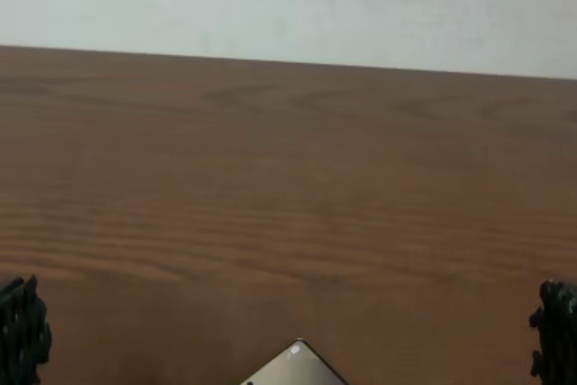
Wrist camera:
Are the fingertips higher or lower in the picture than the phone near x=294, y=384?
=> Higher
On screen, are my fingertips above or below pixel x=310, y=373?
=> Above
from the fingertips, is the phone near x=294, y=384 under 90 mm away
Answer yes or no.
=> No
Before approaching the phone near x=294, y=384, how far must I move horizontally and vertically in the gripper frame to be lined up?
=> Left: 3 mm, then down: 155 mm
